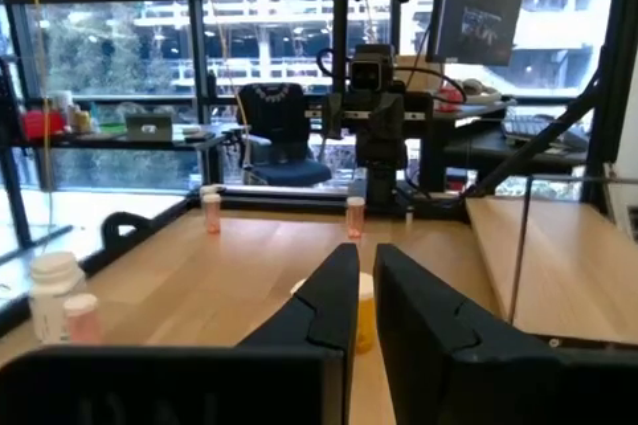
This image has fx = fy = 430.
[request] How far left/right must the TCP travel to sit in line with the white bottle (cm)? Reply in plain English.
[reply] Maybe 26.8 cm to the left.
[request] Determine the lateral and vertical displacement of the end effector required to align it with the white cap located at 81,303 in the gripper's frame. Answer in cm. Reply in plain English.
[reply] It's 23.0 cm to the left and 16.7 cm down in the gripper's frame.
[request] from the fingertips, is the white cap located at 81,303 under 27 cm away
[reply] No
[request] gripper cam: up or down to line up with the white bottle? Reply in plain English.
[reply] Down, as the camera sees it.
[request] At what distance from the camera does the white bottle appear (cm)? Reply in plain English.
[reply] 40.4 cm from the camera.
